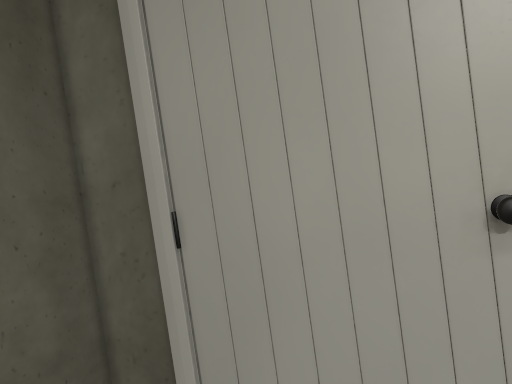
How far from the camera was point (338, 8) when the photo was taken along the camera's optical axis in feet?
3.108

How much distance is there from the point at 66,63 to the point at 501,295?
4.018ft

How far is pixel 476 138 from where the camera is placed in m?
0.899

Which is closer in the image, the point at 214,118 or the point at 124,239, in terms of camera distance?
the point at 214,118

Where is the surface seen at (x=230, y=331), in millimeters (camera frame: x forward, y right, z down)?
(1072, -61, 335)

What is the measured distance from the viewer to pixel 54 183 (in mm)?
1168

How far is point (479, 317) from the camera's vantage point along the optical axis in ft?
3.033

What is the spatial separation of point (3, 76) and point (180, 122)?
42.7 centimetres

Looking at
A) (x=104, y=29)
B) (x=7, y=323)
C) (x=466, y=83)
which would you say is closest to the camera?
(x=466, y=83)

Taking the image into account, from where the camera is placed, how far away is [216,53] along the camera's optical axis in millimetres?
1024

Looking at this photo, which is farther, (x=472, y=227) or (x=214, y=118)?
(x=214, y=118)

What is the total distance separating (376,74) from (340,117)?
0.114 meters

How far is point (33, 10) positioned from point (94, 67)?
0.203 meters

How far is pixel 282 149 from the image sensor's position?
100.3cm

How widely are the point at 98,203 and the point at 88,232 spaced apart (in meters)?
0.091

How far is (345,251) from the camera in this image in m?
0.985

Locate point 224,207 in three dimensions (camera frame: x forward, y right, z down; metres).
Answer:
(1.050, -0.074, 0.036)

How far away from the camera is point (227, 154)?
1.037 metres

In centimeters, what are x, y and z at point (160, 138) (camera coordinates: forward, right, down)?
(107.6, -23.0, -12.9)

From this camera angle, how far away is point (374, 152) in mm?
952

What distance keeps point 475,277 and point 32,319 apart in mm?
989

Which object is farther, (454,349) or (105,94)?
(105,94)

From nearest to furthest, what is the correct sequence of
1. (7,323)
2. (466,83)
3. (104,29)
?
(466,83) → (7,323) → (104,29)
